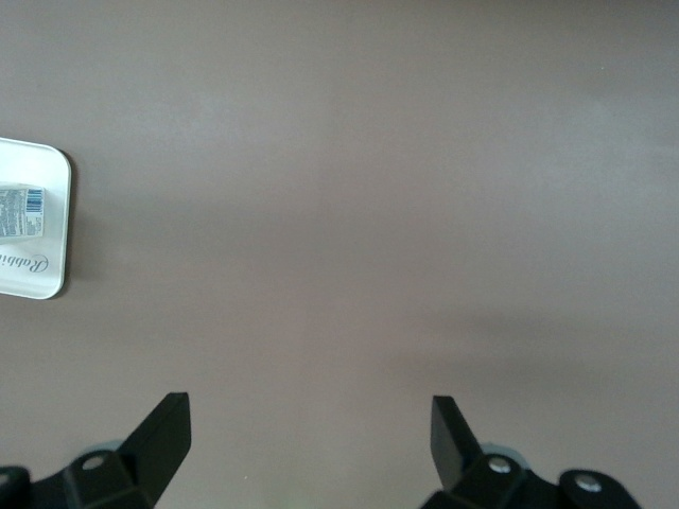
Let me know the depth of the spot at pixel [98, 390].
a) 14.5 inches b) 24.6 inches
b) 24.6 inches
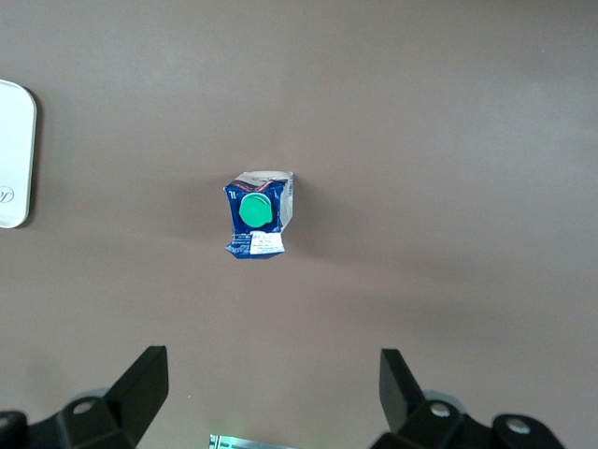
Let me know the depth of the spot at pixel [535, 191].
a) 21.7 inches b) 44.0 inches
a) 21.7 inches
